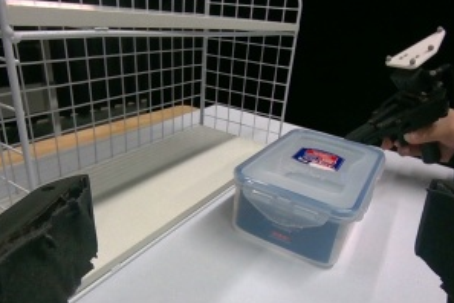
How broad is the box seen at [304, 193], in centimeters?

roughly 12.4 centimeters

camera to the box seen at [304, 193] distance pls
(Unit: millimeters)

roughly 300 millimeters

